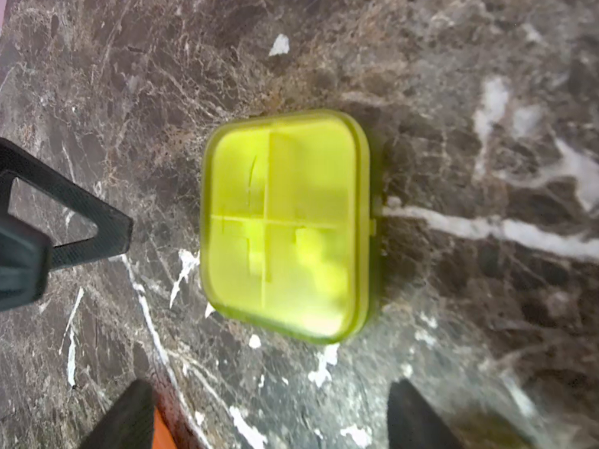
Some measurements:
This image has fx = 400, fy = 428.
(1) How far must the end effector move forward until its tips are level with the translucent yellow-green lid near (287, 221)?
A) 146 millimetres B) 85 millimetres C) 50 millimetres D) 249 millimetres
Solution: C)
